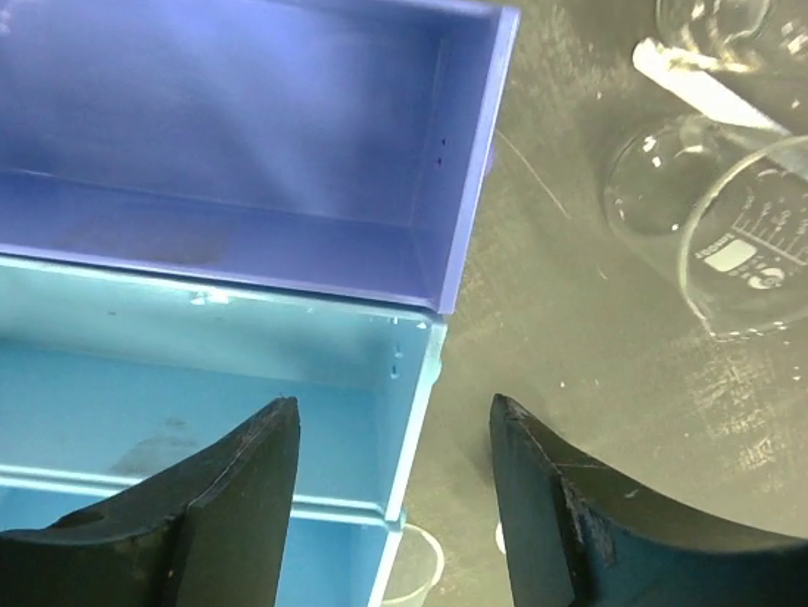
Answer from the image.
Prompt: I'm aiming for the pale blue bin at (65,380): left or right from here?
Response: Left.

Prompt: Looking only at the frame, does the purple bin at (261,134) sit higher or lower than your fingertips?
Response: Higher.

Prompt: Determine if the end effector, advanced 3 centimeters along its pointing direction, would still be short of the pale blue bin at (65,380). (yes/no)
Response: Yes.

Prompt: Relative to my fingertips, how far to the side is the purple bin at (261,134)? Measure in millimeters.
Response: Left by 47 millimeters.

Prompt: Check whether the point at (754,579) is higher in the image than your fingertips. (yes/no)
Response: No.

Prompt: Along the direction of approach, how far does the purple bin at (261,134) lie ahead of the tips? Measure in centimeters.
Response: 10.4 centimeters.

